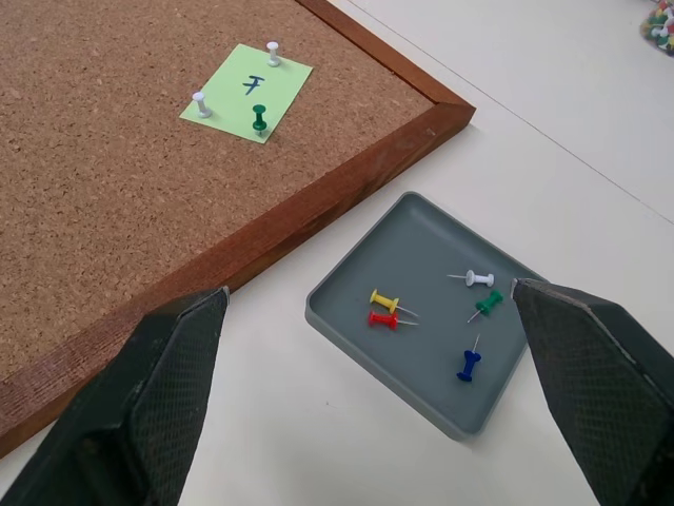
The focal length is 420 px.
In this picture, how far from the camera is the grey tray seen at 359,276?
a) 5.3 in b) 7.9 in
b
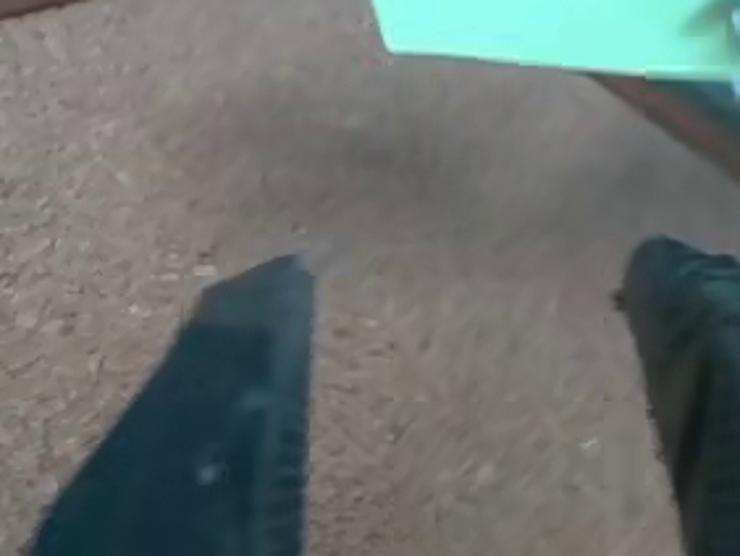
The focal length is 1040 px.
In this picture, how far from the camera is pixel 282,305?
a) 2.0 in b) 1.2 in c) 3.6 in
c
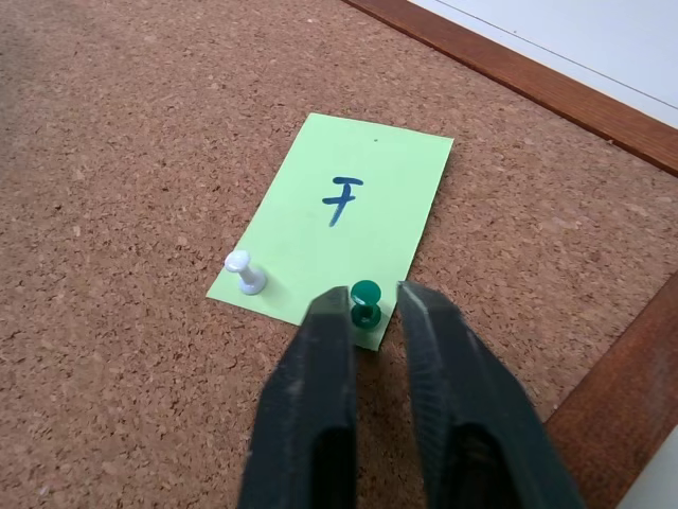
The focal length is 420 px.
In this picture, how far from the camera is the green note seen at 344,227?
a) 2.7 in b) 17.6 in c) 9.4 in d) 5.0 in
d
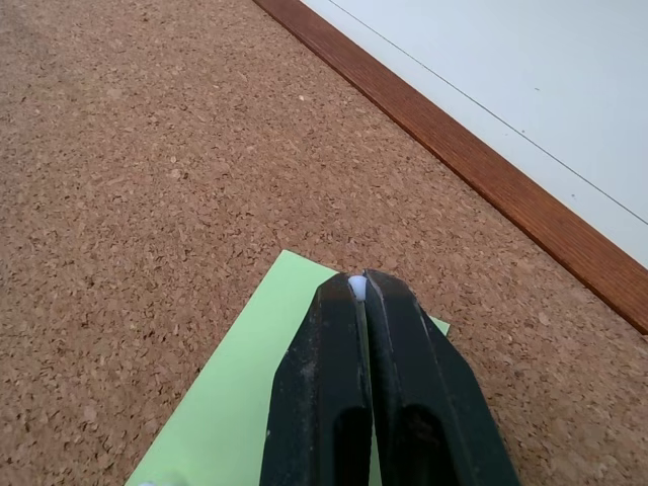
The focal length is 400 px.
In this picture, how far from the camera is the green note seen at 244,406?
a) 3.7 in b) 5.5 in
a
